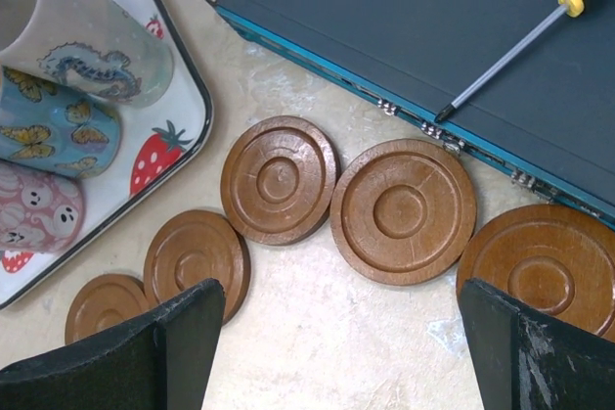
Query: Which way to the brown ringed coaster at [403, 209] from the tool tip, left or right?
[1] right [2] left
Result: [1]
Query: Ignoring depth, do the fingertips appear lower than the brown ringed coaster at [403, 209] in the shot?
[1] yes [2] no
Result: [1]
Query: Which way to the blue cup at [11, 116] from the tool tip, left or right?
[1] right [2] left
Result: [2]
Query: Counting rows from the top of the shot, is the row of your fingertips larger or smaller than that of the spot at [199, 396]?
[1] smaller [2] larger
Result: [1]
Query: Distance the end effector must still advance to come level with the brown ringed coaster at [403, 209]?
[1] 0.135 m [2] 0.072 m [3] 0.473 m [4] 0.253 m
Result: [1]
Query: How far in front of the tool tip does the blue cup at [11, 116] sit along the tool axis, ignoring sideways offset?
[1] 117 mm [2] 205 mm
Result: [2]
